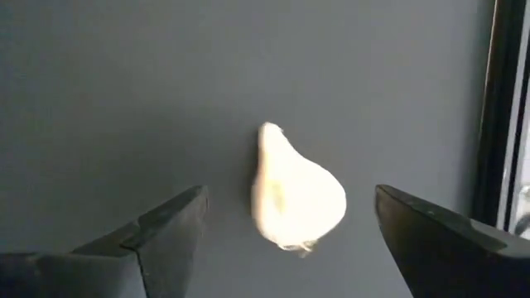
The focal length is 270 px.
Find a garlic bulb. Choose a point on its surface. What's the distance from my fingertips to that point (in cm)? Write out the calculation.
Where the fingertips would meet: at (292, 196), depth ~ 10.9 cm
Garlic bulb: at (299, 194), depth ~ 13.1 cm
Ahead = object depth - fingertip depth = 13.1 - 10.9 = 2.2 cm
Right of the fingertips ~ 0.5 cm
Down from the fingertips ~ 0.3 cm
Straight-line distance = sqrt(ahead**2 + right**2 + down**2) = sqrt(2.2**2 + 0.5**2 + 0.3**2) = 2.3 cm
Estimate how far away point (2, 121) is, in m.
0.125
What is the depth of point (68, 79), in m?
0.131
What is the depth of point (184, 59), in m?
0.145
